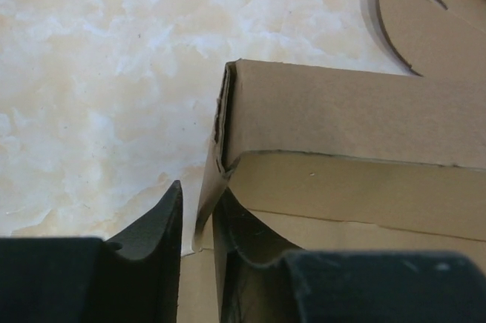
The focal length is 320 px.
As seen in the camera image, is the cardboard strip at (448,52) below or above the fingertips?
In the camera image, the cardboard strip at (448,52) is above the fingertips.
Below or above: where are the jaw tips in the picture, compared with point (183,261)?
In the picture, the jaw tips are above point (183,261).
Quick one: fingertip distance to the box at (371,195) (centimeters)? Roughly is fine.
approx 11 cm
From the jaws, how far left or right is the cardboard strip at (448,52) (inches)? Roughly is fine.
Close to 7 in right.
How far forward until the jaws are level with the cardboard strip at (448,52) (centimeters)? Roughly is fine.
That'd be 11 cm.
